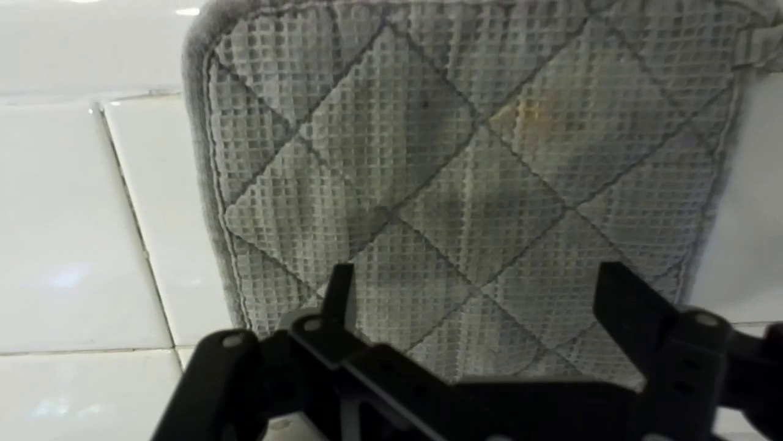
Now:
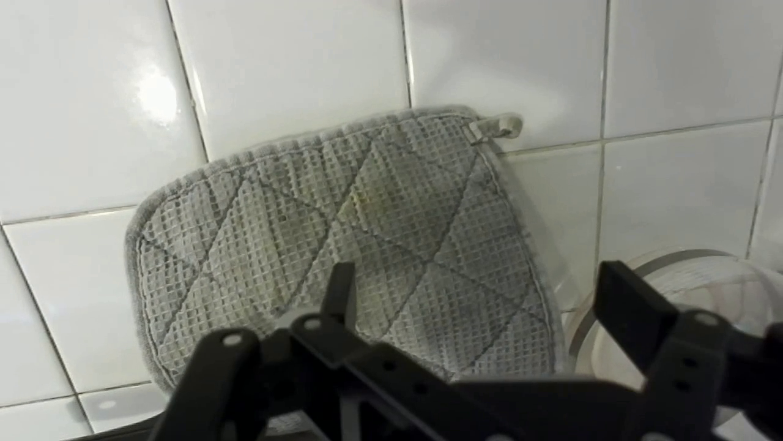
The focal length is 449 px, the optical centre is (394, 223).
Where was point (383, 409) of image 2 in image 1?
on the gripper
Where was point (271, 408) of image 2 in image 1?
on the gripper
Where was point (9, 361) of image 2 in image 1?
out of view
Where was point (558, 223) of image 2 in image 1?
hidden
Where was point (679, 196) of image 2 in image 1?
hidden
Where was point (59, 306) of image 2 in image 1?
out of view
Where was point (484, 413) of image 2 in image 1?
on the gripper
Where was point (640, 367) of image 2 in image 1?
on the gripper
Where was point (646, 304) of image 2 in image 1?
on the gripper
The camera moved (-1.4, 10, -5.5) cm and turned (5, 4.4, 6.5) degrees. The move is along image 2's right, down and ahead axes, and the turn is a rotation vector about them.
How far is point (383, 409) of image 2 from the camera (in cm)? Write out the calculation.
Match in image 1: it moves with the camera, so can't triangulate
Depth ≈ 8.4 cm
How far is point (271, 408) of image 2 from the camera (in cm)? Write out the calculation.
Match in image 1: it moves with the camera, so can't triangulate
Depth ≈ 11.4 cm
